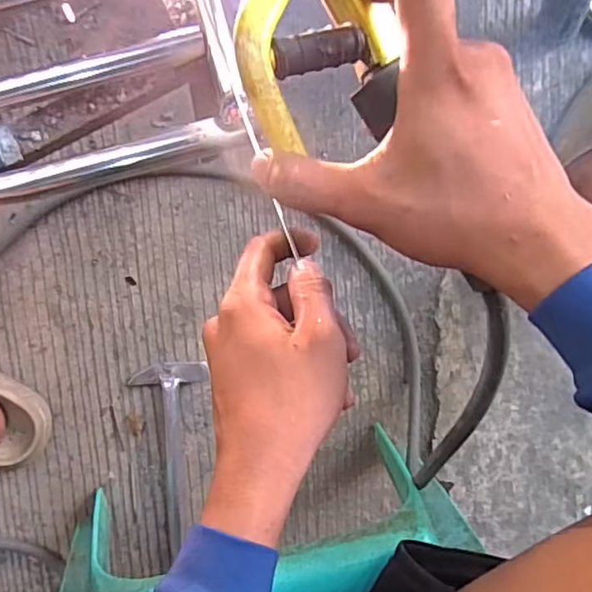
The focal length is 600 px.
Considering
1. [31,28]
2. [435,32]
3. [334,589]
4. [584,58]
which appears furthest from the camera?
[584,58]

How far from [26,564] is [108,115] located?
56.1 centimetres

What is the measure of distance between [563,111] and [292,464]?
2.093 ft

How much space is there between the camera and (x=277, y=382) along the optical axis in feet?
0.939

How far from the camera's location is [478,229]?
0.264m

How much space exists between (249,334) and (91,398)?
459 mm

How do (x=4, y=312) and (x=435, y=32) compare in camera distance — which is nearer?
(x=435, y=32)

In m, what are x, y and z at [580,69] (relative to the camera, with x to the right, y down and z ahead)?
(0.331, -0.263, 0.757)

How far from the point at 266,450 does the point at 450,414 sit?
510 millimetres

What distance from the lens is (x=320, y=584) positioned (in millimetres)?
446

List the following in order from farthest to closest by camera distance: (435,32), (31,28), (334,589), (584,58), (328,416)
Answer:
(584,58) → (31,28) → (334,589) → (328,416) → (435,32)

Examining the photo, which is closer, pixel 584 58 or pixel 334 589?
pixel 334 589

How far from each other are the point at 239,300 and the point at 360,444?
0.477 m

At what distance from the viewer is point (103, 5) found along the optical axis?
0.676 metres

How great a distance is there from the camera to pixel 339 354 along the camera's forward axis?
304 mm

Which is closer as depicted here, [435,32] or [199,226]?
[435,32]

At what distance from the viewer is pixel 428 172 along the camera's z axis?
264 millimetres

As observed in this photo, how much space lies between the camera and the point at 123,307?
27.26 inches

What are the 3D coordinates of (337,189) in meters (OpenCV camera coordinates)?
(0.017, -0.046, 0.272)

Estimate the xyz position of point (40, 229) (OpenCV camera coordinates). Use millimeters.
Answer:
(-295, -74, 677)

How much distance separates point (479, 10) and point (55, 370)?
648mm

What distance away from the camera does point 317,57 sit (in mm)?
294

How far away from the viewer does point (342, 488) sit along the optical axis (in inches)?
29.08
